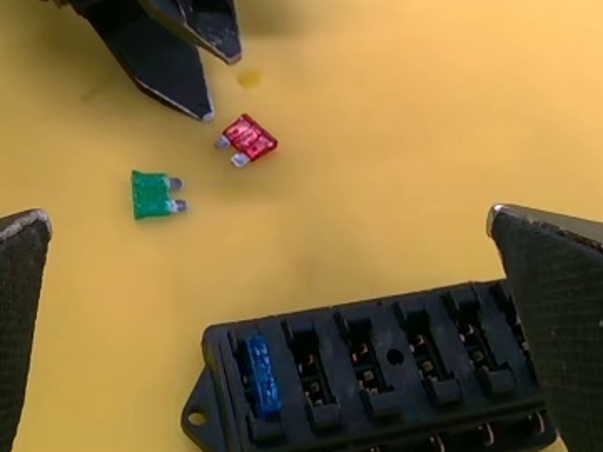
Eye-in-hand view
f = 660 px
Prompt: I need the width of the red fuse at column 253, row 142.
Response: 0.7 inches

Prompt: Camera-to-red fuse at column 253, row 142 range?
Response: 10.0 inches

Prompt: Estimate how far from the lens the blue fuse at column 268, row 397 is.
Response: 6.8 inches

